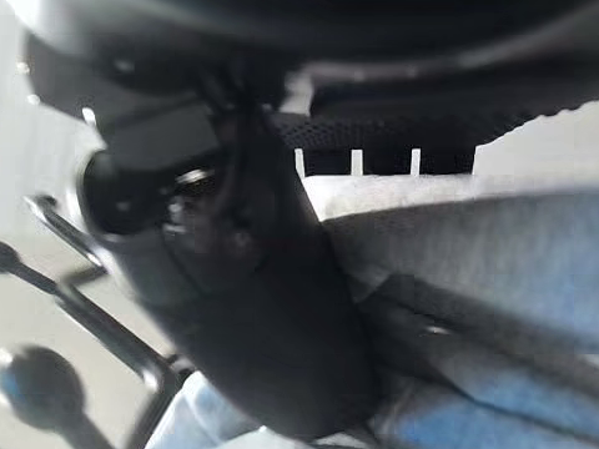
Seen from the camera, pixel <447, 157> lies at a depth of 4 inches.
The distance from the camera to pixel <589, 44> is 2 inches.
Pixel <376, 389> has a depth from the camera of 3 inches.
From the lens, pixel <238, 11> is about 2 inches away.
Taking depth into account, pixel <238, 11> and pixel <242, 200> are 1 inch apart.
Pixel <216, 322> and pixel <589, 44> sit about 3 inches from each other.
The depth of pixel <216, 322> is 3 inches.
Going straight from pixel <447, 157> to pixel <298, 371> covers 3 inches.
